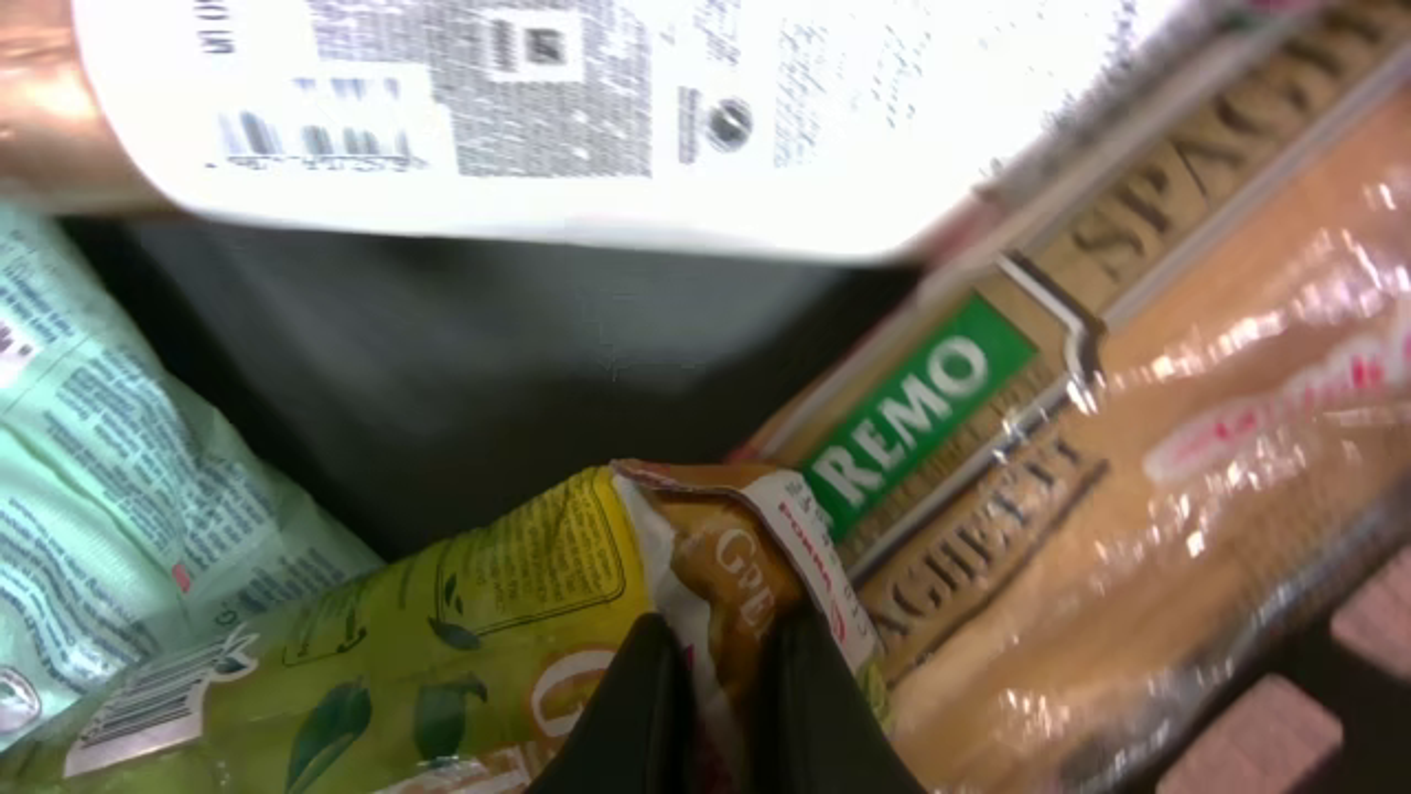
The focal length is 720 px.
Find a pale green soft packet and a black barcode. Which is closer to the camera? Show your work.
Pale green soft packet: pixel (164, 537), depth ≈ 12.7 cm
Black barcode: pixel (345, 124), depth ≈ 9.9 cm
Compare the depths: 9.9 < 12.7
Answer: black barcode
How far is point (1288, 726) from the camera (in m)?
0.103
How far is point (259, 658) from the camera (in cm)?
11.0
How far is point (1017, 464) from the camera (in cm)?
10.1
